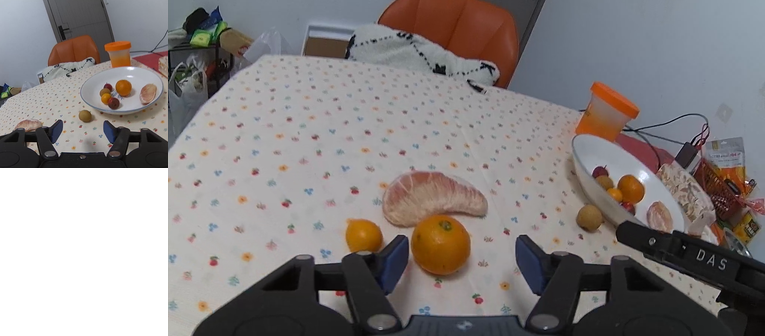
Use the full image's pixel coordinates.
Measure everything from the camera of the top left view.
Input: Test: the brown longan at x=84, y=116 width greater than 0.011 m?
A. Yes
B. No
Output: A
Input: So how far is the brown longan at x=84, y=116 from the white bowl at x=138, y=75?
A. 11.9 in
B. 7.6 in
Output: B
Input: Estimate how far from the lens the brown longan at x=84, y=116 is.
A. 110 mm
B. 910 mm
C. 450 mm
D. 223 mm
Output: D
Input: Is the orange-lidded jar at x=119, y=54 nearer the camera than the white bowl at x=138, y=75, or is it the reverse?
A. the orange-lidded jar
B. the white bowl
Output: B
